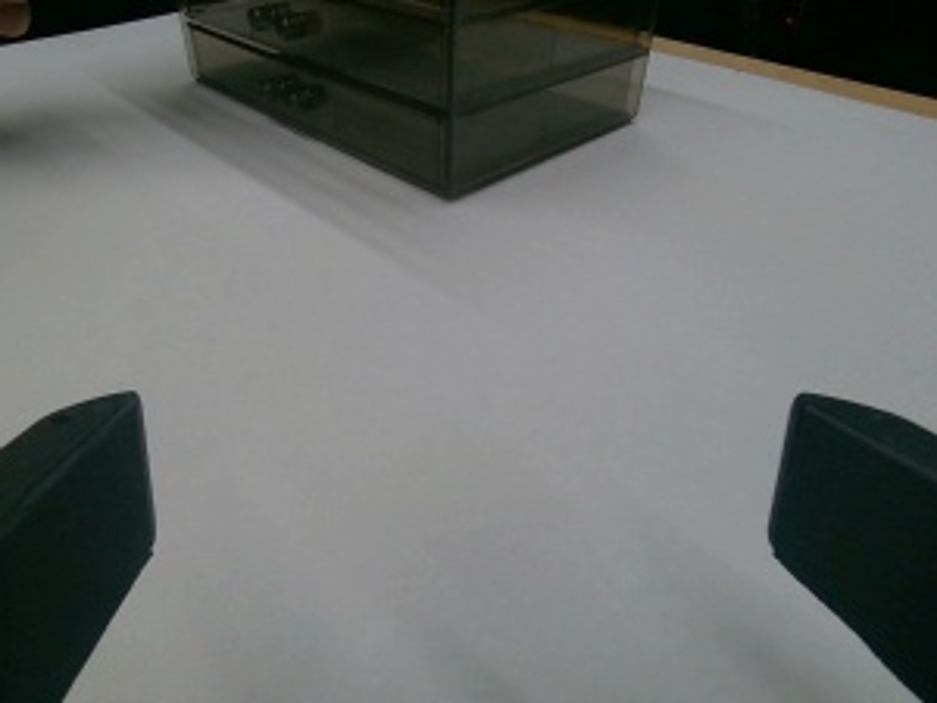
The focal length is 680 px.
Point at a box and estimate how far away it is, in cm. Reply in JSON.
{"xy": [429, 79], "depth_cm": 26.4}
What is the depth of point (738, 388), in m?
0.193
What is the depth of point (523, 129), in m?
0.295
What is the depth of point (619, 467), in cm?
17.2
